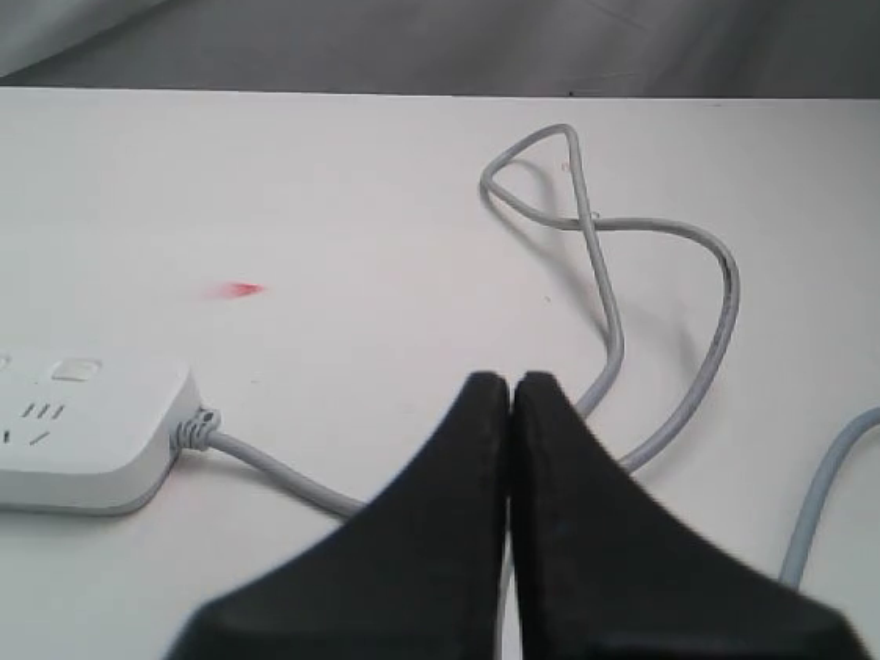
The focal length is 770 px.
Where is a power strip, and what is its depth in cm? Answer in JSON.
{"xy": [88, 420], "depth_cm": 31.8}
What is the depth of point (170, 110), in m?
0.635
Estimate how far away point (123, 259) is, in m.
0.463
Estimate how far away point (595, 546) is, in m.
0.069
